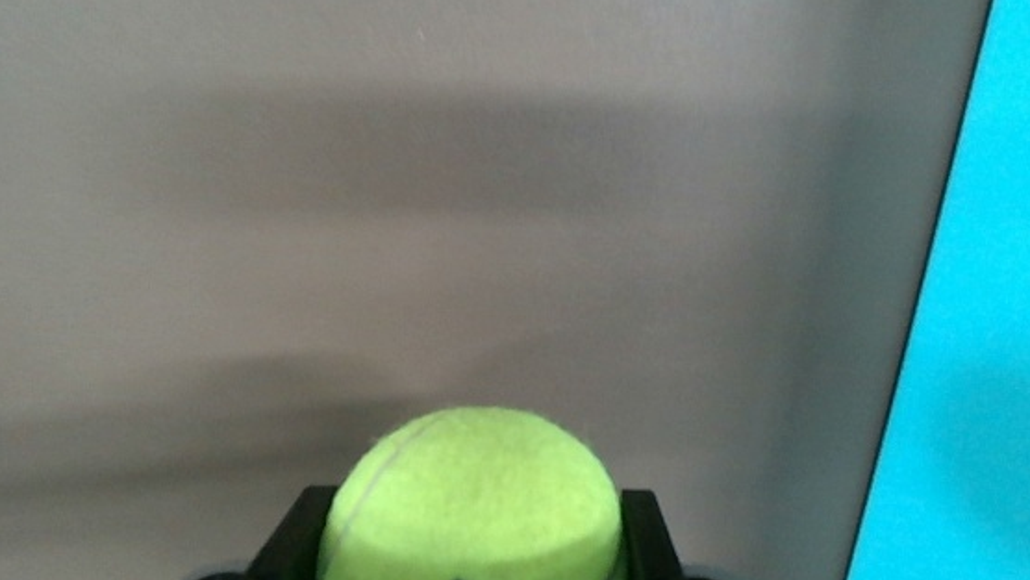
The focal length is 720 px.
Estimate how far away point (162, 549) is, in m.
0.185
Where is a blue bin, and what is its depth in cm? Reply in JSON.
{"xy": [1008, 336], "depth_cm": 22.6}
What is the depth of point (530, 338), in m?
0.204
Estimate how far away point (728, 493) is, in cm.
25.1
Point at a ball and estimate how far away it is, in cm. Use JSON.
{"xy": [475, 547], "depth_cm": 12.9}
